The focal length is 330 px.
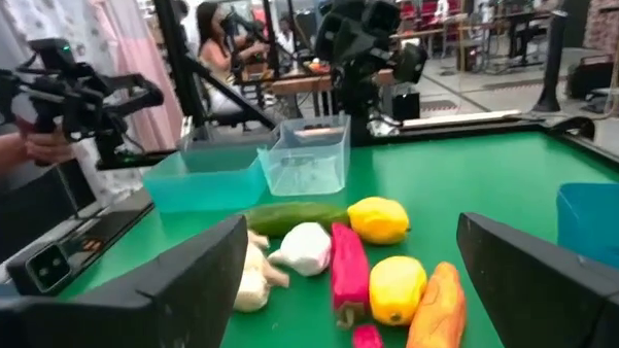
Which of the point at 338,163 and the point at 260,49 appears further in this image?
the point at 260,49

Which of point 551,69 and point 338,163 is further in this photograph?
point 551,69

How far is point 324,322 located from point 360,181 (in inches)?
11.69

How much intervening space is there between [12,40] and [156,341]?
3092 mm

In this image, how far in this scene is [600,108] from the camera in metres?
3.165

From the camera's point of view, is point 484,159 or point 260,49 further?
point 260,49

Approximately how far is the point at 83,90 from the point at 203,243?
0.889 m

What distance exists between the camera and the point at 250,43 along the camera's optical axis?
2.532m

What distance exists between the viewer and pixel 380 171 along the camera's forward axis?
0.579 m

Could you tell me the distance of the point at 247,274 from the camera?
325mm

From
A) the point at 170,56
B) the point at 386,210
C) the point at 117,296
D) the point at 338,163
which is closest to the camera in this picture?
the point at 117,296

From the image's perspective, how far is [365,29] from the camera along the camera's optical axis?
52.8 centimetres

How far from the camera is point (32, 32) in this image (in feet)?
7.893

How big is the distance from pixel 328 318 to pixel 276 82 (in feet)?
6.586

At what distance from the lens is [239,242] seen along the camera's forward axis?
100 mm

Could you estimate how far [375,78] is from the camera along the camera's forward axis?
67.3 cm

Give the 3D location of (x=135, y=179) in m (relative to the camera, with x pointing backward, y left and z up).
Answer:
(-3.235, 1.675, -0.055)

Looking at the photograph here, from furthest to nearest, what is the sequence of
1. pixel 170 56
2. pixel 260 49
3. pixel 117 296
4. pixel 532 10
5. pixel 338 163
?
pixel 532 10, pixel 260 49, pixel 170 56, pixel 338 163, pixel 117 296

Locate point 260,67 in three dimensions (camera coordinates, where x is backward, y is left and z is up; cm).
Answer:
(-252.2, 37.0, 80.0)

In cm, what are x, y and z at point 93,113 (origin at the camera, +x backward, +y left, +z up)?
(-78.3, 50.4, 14.0)

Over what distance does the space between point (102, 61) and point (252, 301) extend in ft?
11.235

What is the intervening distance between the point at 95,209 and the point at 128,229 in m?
2.716

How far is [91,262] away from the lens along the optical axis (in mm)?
433
